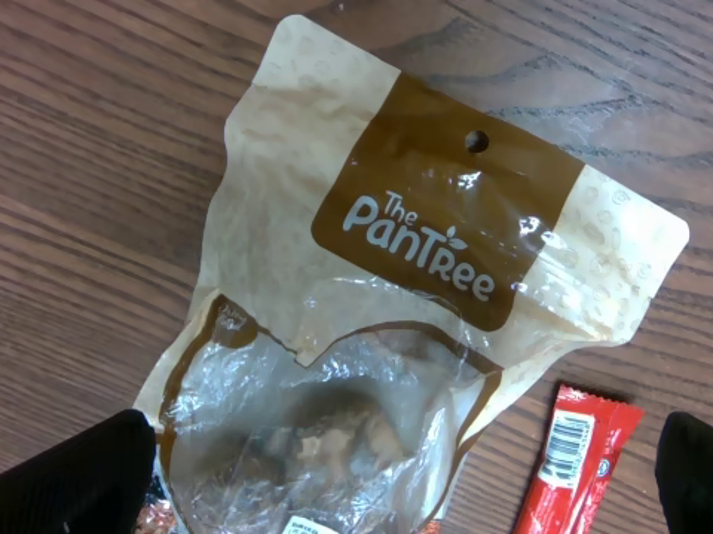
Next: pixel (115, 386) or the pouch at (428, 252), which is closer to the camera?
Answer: the pouch at (428, 252)
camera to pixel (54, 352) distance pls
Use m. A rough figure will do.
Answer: about 0.21 metres
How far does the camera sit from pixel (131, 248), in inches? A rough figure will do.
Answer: about 8 inches
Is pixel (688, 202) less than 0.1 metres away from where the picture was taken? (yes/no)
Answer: no
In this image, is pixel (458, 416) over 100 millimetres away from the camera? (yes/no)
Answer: yes
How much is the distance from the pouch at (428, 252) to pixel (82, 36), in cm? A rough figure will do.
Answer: about 14 centimetres
